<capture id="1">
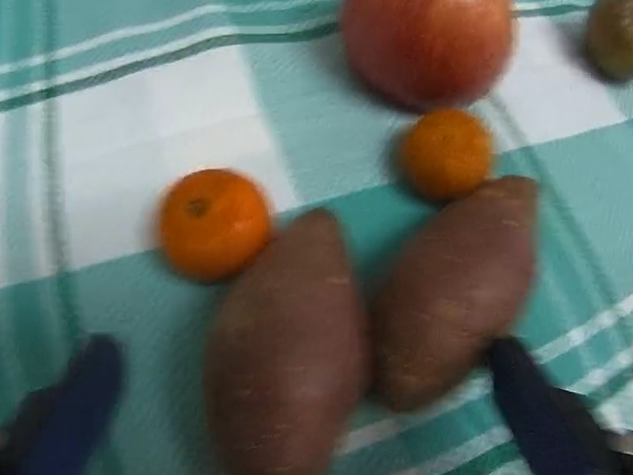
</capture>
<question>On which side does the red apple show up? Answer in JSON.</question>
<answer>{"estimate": "right"}</answer>
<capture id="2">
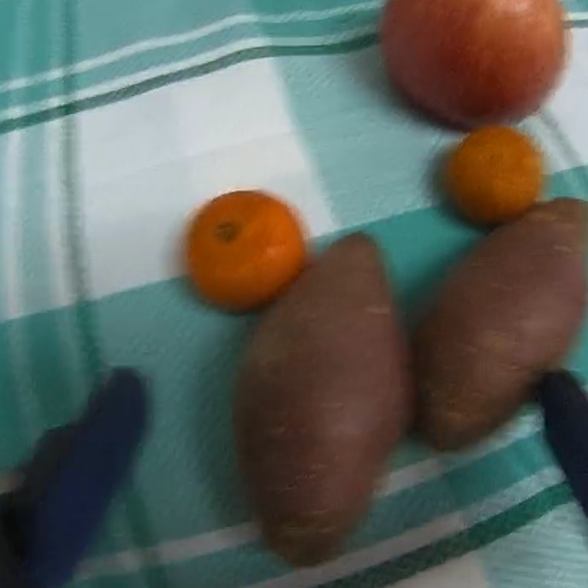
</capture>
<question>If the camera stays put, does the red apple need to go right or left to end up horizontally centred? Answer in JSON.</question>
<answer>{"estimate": "left"}</answer>
